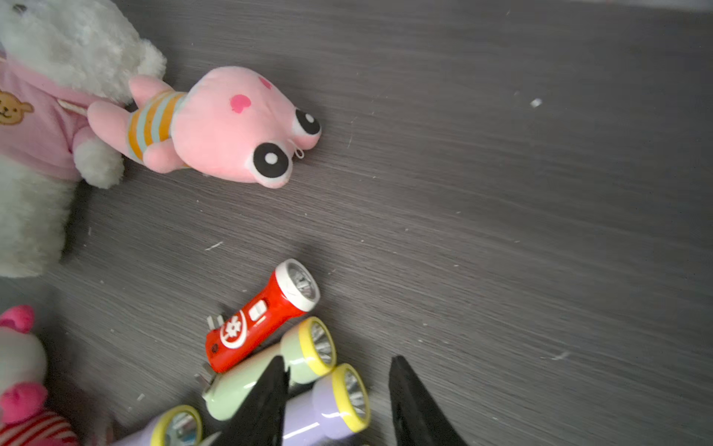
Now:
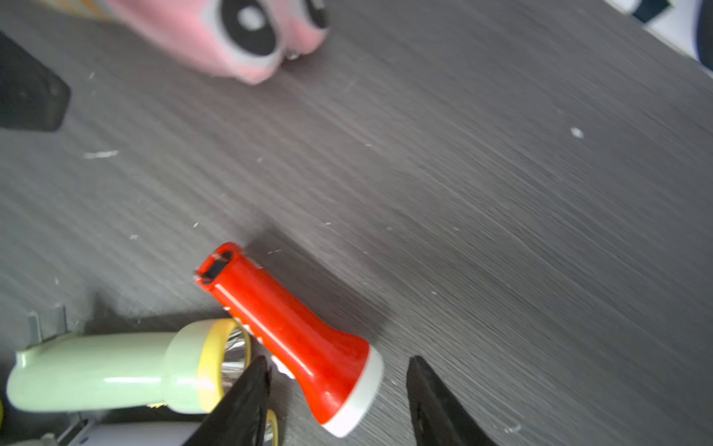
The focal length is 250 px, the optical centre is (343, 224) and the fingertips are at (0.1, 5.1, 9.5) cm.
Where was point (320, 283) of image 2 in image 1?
[369, 284]
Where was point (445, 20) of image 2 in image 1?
[402, 69]
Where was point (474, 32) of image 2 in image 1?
[426, 67]
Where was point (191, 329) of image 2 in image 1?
[288, 333]
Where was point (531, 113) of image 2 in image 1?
[491, 105]
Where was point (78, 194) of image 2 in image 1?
[208, 274]
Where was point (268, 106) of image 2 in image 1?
[301, 178]
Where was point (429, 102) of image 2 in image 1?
[408, 130]
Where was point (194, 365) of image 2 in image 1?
[299, 351]
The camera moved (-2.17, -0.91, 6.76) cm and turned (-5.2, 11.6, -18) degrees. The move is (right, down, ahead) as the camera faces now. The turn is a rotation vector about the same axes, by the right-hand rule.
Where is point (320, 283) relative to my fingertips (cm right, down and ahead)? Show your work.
Match in image 1: (369, 284)
Lens distortion: small
With the camera's turn undone = (369, 284) rotated by (5.2, -11.6, 18) degrees = (303, 258)
Shift in y = 258 - 283 = -25 px
Pixels from centre = 258 - 224 = 34 px
Depth = (focal length · move down - pixels from centre · move ahead) / shift = (250 · (-0.91) - 34 · 6.76) / (-25) = (-227.5 - 229.84) / (-25) = -457.34 / (-25) = 18.3 cm
Right of the camera ≈ -1.6 cm
Down from the camera ≈ 4.0 cm
Offset = (right, down, depth) - fingertips = (-1.6, 4.0, 18.3) - (0.1, 5.1, 9.5) = (-1.7, -1.1, 8.8) cm
Between the fingers? no
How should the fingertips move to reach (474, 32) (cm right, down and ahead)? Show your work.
Match in image 1: (426, 67)
Lens distortion: small, but non-square pixels can throw off triangulation
Depth ≈ 19.7 cm
Right of the camera ≈ 10.4 cm
Down from the camera ≈ -14.2 cm
Offset = (right, down, depth) - fingertips = (10.4, -14.2, 19.7) - (0.1, 5.1, 9.5) = (10.3, -19.3, 10.2) cm
Between the fingers? no
